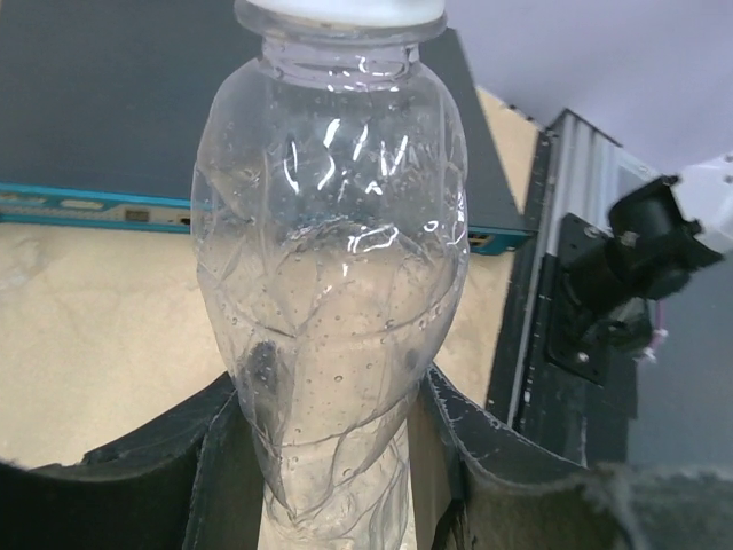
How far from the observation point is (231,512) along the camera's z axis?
9.3 cm

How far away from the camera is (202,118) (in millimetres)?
388

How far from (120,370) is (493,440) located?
305 mm

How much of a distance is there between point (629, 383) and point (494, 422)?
47.7 cm

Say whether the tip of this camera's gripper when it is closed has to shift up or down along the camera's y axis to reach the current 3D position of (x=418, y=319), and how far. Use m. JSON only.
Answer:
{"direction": "up", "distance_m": 0.017}

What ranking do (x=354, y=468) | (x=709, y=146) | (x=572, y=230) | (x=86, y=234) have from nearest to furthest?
1. (x=354, y=468)
2. (x=86, y=234)
3. (x=572, y=230)
4. (x=709, y=146)

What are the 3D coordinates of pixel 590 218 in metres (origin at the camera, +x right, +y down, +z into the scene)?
(0.272, -0.069, 0.598)

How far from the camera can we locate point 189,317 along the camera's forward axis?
14.02 inches

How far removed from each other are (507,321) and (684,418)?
221 mm

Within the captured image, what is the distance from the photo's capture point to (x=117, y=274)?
0.350 m

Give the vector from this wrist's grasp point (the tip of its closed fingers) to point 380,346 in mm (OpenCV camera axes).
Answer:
(10, -13, -64)

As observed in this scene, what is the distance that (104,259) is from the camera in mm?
352

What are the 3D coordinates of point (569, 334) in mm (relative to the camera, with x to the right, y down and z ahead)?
(200, 58, 485)

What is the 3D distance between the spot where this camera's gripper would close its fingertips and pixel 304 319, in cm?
7.2

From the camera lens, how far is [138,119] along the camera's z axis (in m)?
0.364

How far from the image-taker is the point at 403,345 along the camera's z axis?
87 millimetres

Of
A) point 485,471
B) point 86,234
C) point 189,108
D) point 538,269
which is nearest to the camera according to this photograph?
point 485,471

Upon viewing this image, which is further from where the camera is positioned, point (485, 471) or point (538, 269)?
point (538, 269)

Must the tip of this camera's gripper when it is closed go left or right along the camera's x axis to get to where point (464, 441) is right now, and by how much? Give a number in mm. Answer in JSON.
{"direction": "right", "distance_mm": 23}

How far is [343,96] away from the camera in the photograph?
8.0 cm

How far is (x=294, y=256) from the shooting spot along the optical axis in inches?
3.05

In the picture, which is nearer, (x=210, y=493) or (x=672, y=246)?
(x=210, y=493)

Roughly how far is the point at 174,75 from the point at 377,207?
38.3cm

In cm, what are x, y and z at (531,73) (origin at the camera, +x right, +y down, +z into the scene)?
(22.3, -27.1, 66.5)

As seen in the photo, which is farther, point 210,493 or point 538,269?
point 538,269

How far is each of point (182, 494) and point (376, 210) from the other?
2.01 inches

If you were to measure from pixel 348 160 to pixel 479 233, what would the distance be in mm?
398
